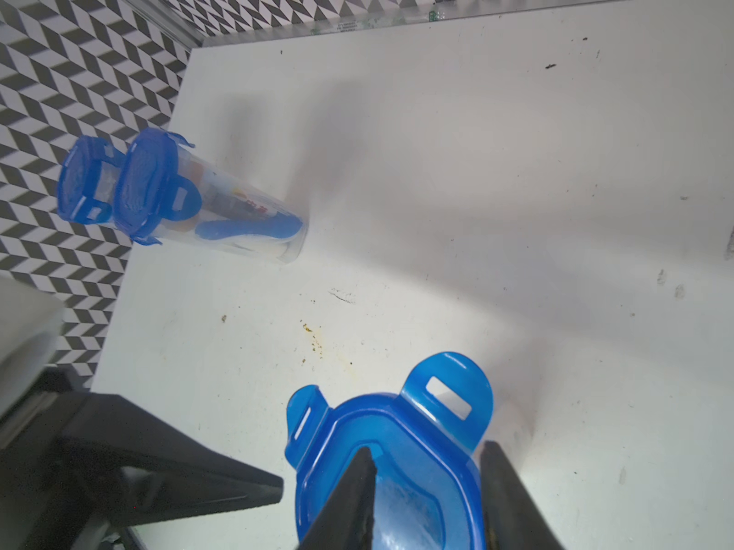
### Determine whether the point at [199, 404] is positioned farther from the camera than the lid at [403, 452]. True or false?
True.

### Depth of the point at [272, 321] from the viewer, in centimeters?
~38.0 cm.

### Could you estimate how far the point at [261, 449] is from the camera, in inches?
~14.0 in.

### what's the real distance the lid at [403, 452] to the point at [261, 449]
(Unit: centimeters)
~30.2 cm.

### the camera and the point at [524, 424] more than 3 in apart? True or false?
True.

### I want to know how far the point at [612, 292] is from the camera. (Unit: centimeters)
~19.4 cm.

